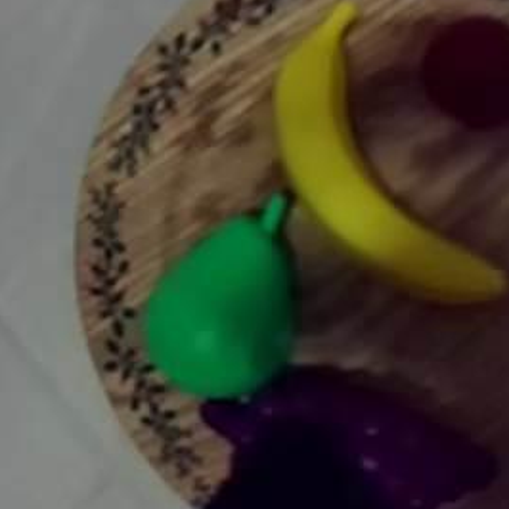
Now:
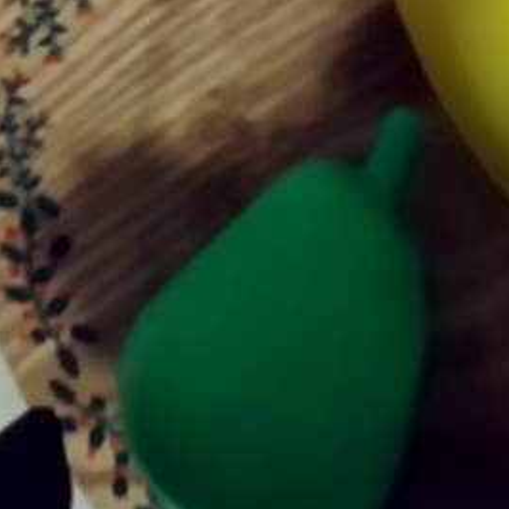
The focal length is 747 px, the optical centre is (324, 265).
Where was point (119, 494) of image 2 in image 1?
[134, 408]
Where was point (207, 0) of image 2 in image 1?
[204, 154]
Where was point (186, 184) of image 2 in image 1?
[188, 239]
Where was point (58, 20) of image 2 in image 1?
[135, 157]
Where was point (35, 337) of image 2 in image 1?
[102, 315]
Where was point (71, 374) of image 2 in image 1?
[119, 335]
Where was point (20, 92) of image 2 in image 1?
[113, 190]
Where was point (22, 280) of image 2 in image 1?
[100, 284]
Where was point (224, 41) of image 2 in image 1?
[211, 172]
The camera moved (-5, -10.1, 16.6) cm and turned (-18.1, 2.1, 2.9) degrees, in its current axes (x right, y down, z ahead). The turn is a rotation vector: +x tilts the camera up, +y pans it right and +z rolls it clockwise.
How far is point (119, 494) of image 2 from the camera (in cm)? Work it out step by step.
In image 1: (134, 408)
Lens distortion: too large to triangulate
Estimated depth ≈ 19.4 cm
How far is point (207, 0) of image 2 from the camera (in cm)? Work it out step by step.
In image 1: (204, 154)
Lens distortion: too large to triangulate
Estimated depth ≈ 15.6 cm
